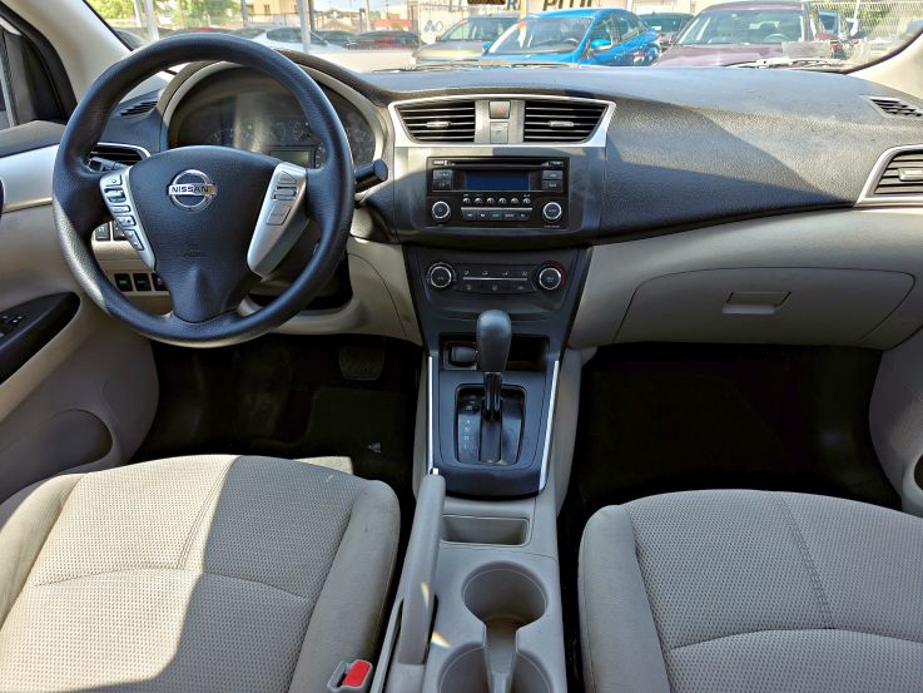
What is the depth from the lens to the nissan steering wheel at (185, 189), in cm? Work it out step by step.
Edges: (203, 33), (203, 348)
Real size across the view ≈ 38.8 cm
Size in pixels = 348 - 33 = 315 px
Focal length ≈ 610 px
Depth = focal length * real size / size in pixels = 610 * 38.8 / 315 = 75.1 cm
